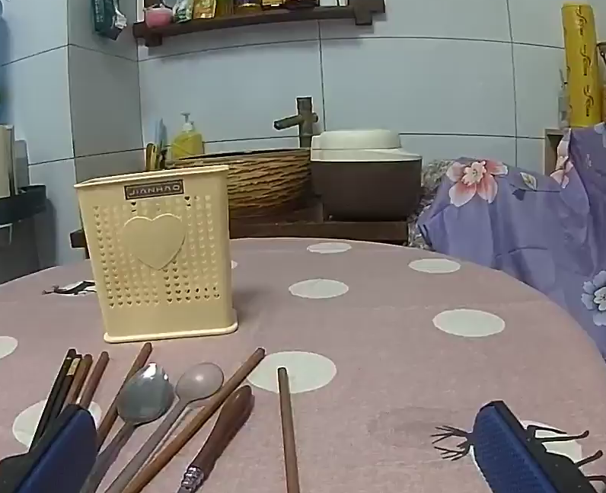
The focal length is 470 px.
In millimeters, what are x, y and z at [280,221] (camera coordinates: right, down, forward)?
(-49, -55, 1018)

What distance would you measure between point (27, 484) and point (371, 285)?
1.669 feet

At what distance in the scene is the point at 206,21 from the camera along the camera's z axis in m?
1.251

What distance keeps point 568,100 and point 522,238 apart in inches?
21.81

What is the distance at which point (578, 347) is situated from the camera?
35.7cm

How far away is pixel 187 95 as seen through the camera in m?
1.399

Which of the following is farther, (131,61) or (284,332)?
(131,61)

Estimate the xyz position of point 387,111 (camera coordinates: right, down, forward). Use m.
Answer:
(0.254, -0.403, 1.346)

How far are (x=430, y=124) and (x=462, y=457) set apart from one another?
1236 mm

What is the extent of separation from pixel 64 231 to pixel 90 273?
53.8 cm

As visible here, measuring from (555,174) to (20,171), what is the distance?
137.8cm

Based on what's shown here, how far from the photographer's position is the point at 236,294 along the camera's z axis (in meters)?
0.550

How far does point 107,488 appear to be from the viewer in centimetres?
22.2

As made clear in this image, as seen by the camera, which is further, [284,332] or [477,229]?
[477,229]

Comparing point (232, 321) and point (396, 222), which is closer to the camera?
point (232, 321)

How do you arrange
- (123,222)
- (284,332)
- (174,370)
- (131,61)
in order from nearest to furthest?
(174,370) → (123,222) → (284,332) → (131,61)

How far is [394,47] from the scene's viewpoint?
1296 mm

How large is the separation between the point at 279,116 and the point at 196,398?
1.186m

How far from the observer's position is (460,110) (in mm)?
1317

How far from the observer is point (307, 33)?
1.315 metres

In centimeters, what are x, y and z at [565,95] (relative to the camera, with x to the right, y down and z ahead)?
(79.9, -46.7, 121.6)

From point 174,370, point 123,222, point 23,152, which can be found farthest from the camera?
point 23,152

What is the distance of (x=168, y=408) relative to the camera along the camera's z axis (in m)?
0.310
